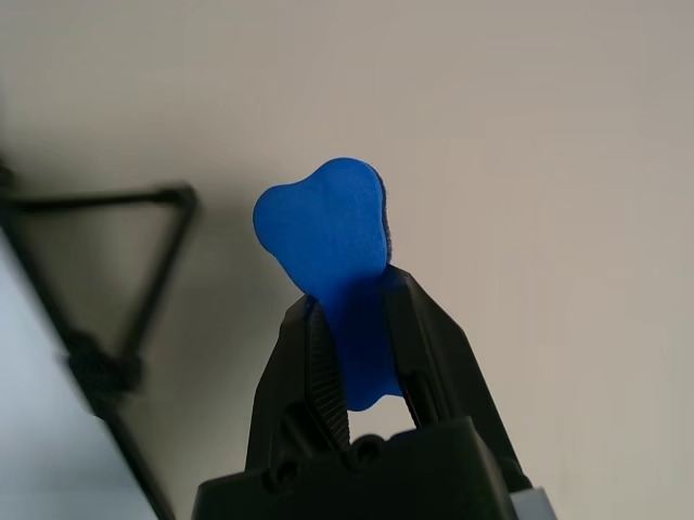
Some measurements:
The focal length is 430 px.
The eraser @ 332,260 is how far from the point at 429,466?
=> 6.8 centimeters.
I'd like the distance from the camera to the eraser @ 332,260.
=> 12.1 centimeters.
What's the z-distance of the point at 459,351 from the camera?
=> 9.3 centimeters.
Please report the distance between the lens and the point at 429,466.
=> 6.2 centimeters.
